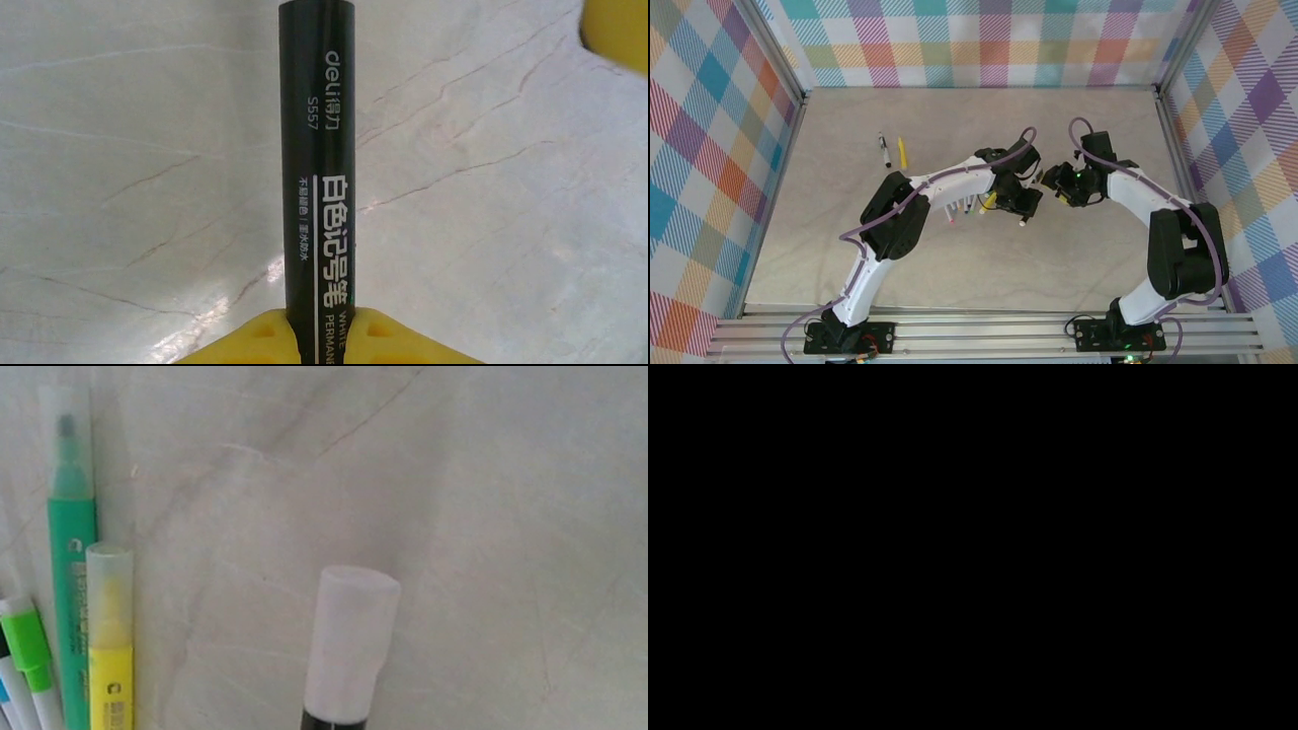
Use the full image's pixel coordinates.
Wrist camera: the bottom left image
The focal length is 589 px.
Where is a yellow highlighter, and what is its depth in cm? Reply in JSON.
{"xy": [111, 675], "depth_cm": 20.9}
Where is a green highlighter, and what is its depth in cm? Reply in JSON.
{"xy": [69, 584], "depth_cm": 20.6}
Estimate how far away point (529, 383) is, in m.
0.114
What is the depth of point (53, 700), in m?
0.256
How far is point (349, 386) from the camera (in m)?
0.136
